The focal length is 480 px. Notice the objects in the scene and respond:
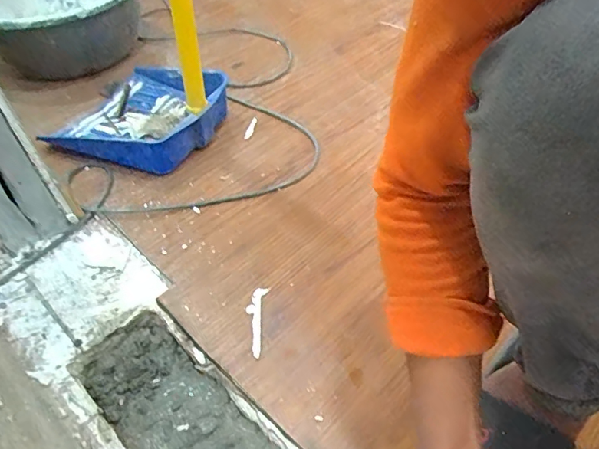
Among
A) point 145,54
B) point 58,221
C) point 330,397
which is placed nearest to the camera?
point 330,397

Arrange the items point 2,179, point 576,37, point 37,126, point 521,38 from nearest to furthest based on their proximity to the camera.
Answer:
point 576,37 → point 521,38 → point 2,179 → point 37,126

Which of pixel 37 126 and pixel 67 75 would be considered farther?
pixel 67 75

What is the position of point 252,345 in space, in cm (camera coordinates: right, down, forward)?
(-5.8, 14.9, 59.4)

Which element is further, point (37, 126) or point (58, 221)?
point (37, 126)

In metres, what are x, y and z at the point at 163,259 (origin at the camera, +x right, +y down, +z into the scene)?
(-0.196, 0.050, 0.687)

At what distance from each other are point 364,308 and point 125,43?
0.87 metres

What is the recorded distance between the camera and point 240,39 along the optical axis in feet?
3.56

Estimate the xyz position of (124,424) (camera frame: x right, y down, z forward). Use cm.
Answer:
(-20.6, 23.5, 56.7)

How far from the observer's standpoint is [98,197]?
0.77 m

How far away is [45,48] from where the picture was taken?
95.9cm

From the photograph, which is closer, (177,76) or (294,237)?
(294,237)

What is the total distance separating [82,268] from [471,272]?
549 mm

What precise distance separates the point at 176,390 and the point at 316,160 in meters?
0.43

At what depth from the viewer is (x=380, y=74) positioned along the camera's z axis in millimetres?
988

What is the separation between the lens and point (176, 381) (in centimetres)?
59.8

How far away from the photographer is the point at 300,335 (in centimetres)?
60.3

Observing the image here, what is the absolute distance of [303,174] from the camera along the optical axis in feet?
2.62

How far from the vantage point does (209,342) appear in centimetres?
59.9

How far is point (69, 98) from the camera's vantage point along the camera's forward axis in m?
0.96

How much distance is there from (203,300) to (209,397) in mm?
123

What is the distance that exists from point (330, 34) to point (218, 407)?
879 mm

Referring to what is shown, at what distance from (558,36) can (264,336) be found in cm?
49.2
